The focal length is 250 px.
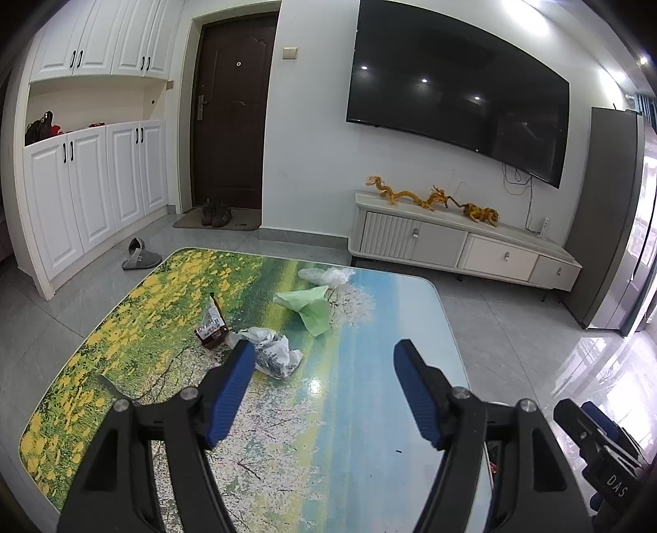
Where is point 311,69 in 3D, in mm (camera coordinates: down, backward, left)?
(-1196, -1093, 81)

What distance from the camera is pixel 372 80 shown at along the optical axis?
1034mm

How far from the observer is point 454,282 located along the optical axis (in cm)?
143.5

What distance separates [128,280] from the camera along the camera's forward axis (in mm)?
1128

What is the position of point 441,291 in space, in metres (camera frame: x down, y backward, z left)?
(0.087, -1.336, -0.667)

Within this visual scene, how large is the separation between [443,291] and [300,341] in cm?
122.8

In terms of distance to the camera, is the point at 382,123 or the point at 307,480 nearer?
the point at 307,480

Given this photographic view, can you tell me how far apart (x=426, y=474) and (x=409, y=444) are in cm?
4.3

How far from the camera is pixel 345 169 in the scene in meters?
1.395

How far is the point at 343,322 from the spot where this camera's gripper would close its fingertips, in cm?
25.3

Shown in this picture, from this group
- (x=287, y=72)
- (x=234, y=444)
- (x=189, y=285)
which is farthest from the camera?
(x=287, y=72)

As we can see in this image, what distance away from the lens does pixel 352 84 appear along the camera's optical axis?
1.058 meters

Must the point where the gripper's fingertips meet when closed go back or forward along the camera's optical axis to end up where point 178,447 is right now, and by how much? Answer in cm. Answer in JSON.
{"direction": "back", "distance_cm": 8.3}

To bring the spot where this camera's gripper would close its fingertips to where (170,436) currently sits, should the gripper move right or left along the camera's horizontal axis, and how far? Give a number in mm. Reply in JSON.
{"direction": "left", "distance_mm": 43}

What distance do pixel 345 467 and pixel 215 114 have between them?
2515 millimetres

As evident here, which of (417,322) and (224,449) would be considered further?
(417,322)

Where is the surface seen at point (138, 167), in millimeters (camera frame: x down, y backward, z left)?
(-887, -1483, 1509)

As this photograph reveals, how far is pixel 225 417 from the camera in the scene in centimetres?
7.2

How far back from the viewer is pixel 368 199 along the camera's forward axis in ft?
4.261

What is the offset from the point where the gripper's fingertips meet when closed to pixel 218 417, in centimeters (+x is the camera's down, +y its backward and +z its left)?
(1.1, 6.4, 3.4)

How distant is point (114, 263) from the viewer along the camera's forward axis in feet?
4.112

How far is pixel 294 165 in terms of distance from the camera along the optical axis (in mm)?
1417

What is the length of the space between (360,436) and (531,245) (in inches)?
63.37

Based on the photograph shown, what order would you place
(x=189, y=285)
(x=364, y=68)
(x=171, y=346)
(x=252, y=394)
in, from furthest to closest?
(x=364, y=68)
(x=189, y=285)
(x=171, y=346)
(x=252, y=394)

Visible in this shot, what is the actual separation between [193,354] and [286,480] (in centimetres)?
20.1

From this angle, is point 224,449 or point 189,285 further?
point 189,285

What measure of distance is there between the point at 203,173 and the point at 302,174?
1271 millimetres
